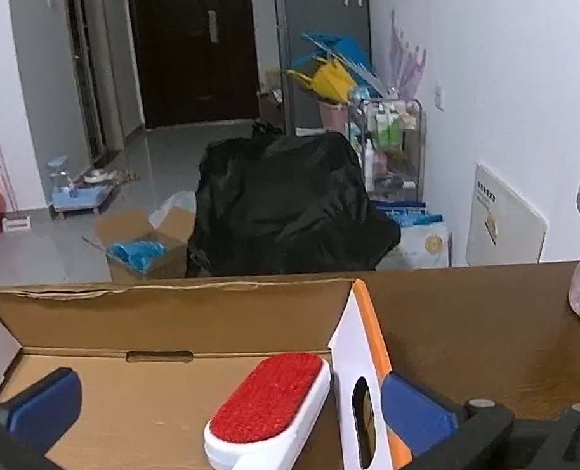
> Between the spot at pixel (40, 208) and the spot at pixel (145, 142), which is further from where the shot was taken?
Looks like the spot at pixel (145, 142).
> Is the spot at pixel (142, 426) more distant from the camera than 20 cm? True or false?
True.
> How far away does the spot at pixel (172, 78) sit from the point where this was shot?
425 cm from the camera.
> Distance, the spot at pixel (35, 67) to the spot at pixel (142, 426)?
About 268 cm apart.
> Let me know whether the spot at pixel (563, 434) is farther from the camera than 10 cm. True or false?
False.
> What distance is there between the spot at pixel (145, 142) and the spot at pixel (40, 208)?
166 cm or so.
